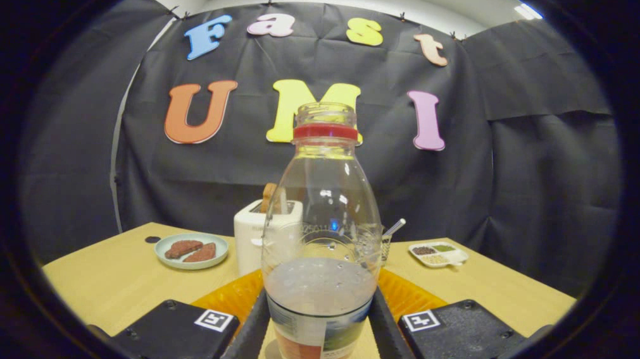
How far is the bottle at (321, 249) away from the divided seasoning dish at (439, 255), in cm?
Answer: 54.1 centimeters.
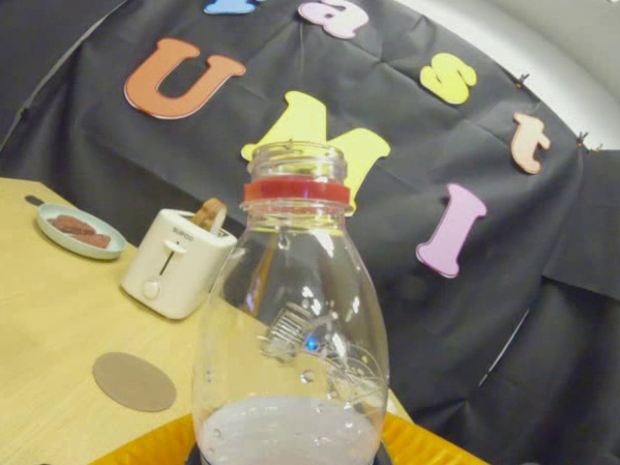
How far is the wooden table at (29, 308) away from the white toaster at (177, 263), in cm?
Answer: 22.7 centimeters.
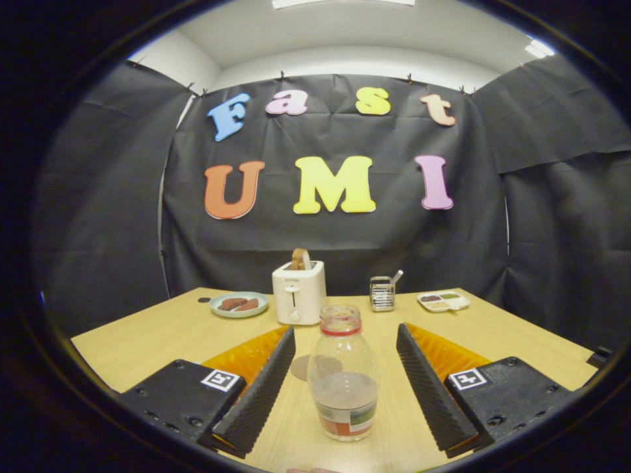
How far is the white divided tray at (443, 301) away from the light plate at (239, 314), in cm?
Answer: 59.8 centimeters.
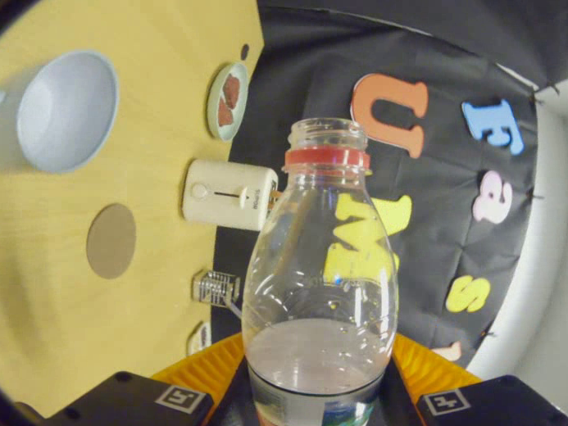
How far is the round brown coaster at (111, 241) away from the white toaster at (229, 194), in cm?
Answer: 23.7 centimeters.
